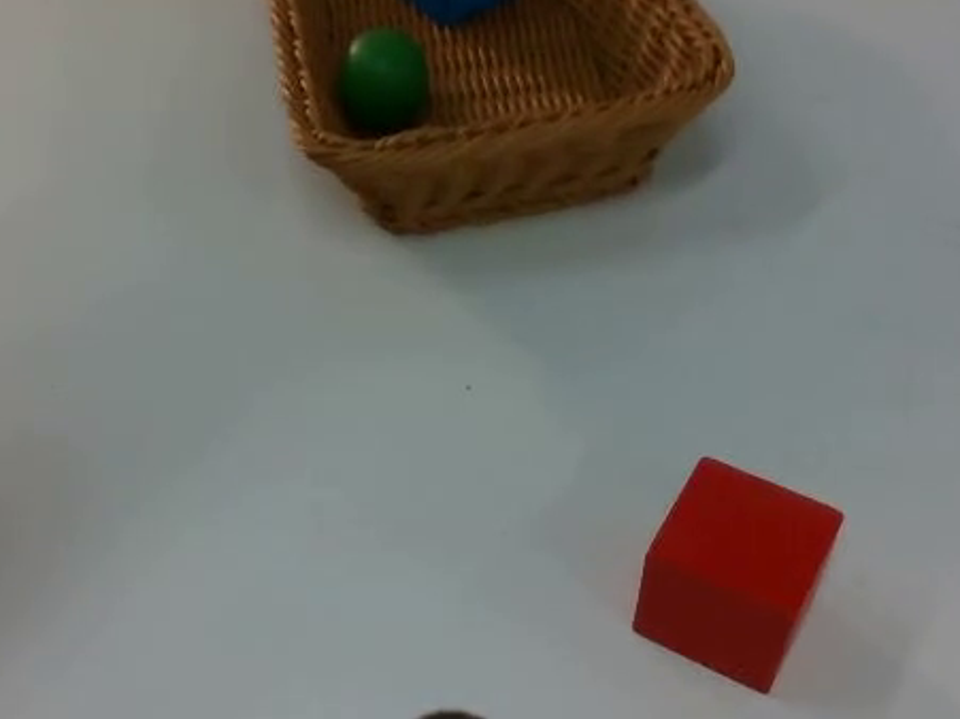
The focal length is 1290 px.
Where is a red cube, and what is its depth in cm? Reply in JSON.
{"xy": [737, 556], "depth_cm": 41.1}
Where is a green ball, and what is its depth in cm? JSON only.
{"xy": [386, 81], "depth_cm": 59.8}
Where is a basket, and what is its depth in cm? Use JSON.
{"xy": [556, 130], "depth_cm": 53.7}
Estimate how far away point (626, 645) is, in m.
0.450
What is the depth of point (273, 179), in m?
0.625
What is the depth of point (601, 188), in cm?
59.6
